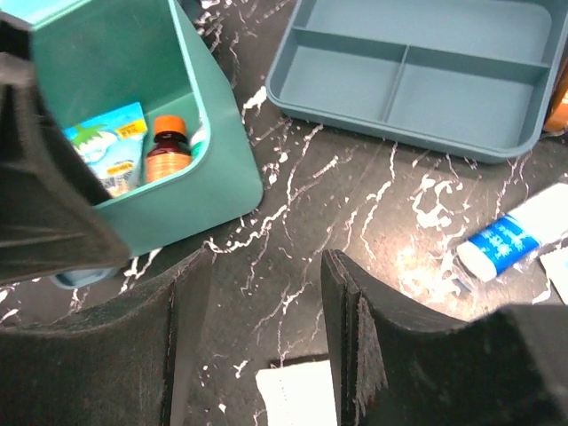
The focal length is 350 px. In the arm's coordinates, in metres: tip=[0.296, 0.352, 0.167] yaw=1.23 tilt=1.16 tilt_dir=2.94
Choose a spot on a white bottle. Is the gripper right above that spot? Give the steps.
White bottle: at (533, 225)
Spot straight below the gripper: (320, 280)
Gap right in the image ≈ 0.149 m
Gap up in the image ≈ 0.031 m
Image right, in the arm's axes = (cos(yaw), sin(yaw)) = (cos(1.23), sin(1.23)) = (0.334, 0.942)
Image up, in the arm's axes = (-sin(yaw), cos(yaw)) = (-0.942, 0.334)
Move = gap right * image right + gap up * image up = 0.149 * (0.334, 0.942) + 0.031 * (-0.942, 0.334) = (0.021, 0.151) m
Target = tip + move = (0.296, 0.352) + (0.021, 0.151) = (0.317, 0.503) m
Length of the move = sqrt(0.021^2 + 0.151^2) = 0.152 m
Lined up (within 0.02 m)? 0.152 >= 0.02, so no
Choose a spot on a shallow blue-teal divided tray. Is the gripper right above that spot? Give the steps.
Shallow blue-teal divided tray: at (446, 75)
Spot straight below the gripper: (320, 280)
Gap right in the image ≈ 0.113 m
Gap up in the image ≈ 0.169 m
Image right, in the arm's axes = (cos(yaw), sin(yaw)) = (cos(1.23), sin(1.23)) = (0.334, 0.942)
Image up, in the arm's axes = (-sin(yaw), cos(yaw)) = (-0.942, 0.334)
Move = gap right * image right + gap up * image up = 0.113 * (0.334, 0.942) + 0.169 * (-0.942, 0.334) = (-0.121, 0.163) m
Target = tip + move = (0.296, 0.352) + (-0.121, 0.163) = (0.175, 0.515) m
Length of the move = sqrt((-0.121)^2 + 0.163^2) = 0.203 m
Lined up (within 0.02 m)? 0.203 >= 0.02, so no
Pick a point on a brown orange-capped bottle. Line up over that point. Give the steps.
Brown orange-capped bottle: at (170, 155)
Spot straight below the gripper: (320, 280)
Gap right in the image ≈ -0.117 m
Gap up in the image ≈ 0.103 m
Image right, in the arm's axes = (cos(yaw), sin(yaw)) = (cos(1.23), sin(1.23)) = (0.334, 0.942)
Image up, in the arm's axes = (-sin(yaw), cos(yaw)) = (-0.942, 0.334)
Move = gap right * image right + gap up * image up = -0.117 * (0.334, 0.942) + 0.103 * (-0.942, 0.334) = (-0.136, -0.076) m
Target = tip + move = (0.296, 0.352) + (-0.136, -0.076) = (0.160, 0.276) m
Length of the move = sqrt((-0.136)^2 + (-0.076)^2) = 0.156 m
Lined up before the move (within 0.02 m)? 0.156 >= 0.02, so no
